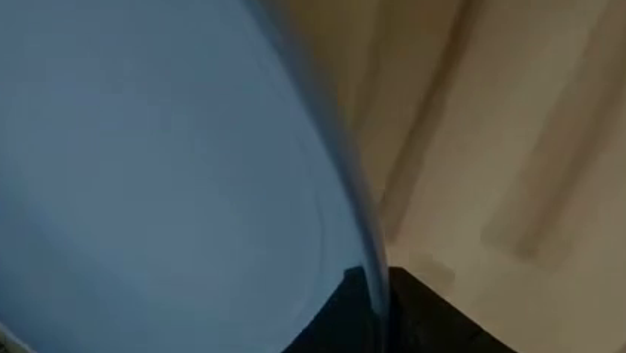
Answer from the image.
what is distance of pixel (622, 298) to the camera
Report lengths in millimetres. 227 millimeters
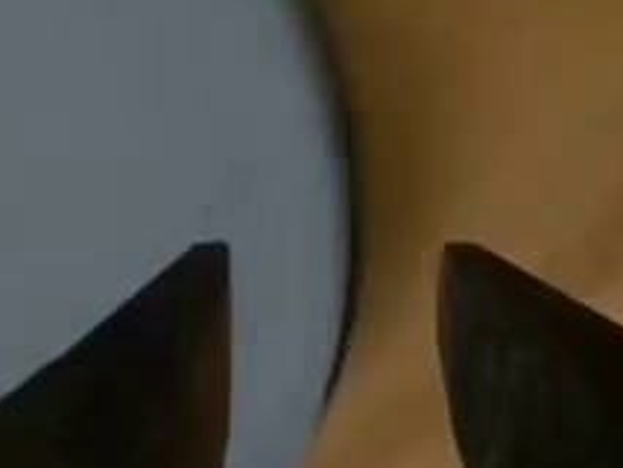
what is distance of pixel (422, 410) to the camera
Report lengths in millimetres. 267 millimeters
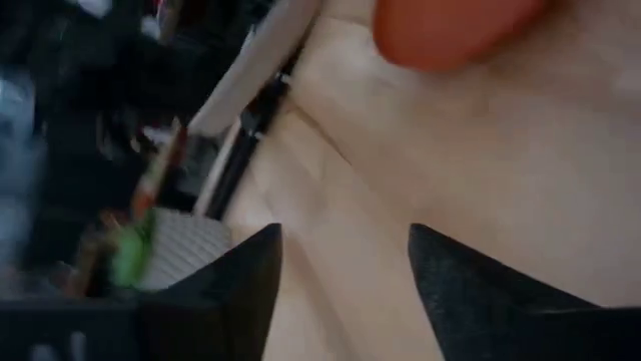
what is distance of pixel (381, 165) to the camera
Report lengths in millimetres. 314 millimeters
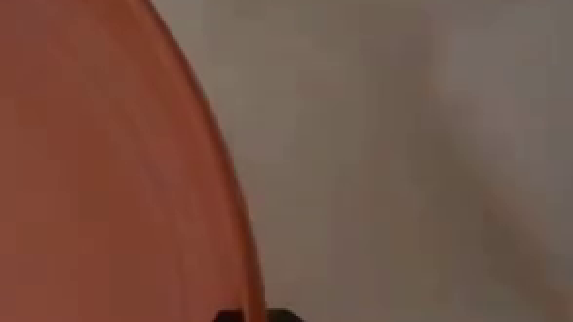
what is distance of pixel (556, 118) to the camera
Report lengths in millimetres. 203 millimeters
